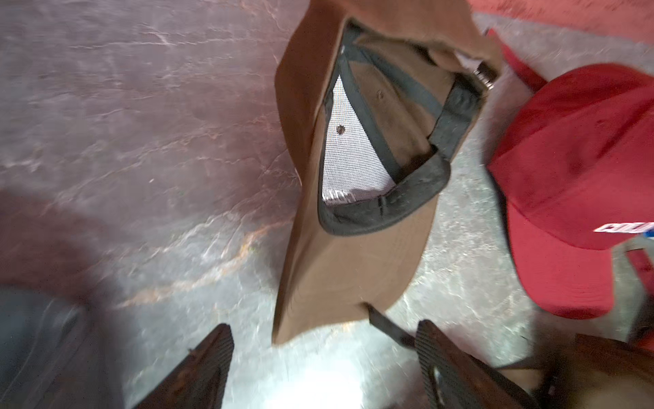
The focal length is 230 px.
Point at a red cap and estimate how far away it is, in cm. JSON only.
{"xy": [571, 166], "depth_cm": 21.5}
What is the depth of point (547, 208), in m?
0.236
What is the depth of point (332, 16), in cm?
8.7
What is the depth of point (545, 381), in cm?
24.2
